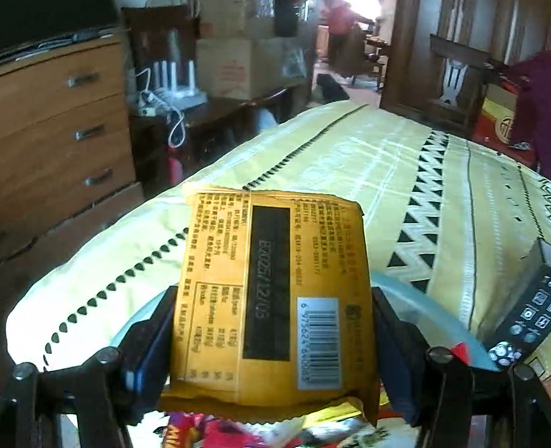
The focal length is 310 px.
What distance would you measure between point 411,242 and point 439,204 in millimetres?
204

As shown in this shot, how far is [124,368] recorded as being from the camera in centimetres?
6.5

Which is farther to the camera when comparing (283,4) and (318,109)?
(283,4)

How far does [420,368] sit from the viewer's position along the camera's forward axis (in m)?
0.068

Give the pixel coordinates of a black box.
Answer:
(531, 316)

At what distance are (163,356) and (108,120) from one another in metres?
1.044

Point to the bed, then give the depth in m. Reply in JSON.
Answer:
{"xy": [450, 180], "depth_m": 0.770}

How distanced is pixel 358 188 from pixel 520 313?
0.436m

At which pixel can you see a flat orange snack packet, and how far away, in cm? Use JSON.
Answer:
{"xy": [274, 285], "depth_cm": 10.1}

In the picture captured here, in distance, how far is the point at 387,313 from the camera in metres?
0.094

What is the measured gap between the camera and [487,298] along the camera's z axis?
44.3 centimetres

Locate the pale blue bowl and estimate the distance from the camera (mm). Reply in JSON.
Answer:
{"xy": [426, 301], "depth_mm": 284}

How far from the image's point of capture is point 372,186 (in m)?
0.673

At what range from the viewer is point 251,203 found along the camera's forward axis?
11.8 centimetres

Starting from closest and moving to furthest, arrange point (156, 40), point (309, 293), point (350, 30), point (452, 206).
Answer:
point (309, 293), point (452, 206), point (156, 40), point (350, 30)

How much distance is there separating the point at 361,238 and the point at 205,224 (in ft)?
0.192

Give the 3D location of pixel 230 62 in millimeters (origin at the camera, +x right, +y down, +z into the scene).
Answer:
(-217, -791, 1366)

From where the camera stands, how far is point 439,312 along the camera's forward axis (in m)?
0.273

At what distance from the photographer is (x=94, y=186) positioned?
94.9 centimetres

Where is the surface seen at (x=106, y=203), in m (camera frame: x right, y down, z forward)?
(-0.619, -0.075, 1.017)
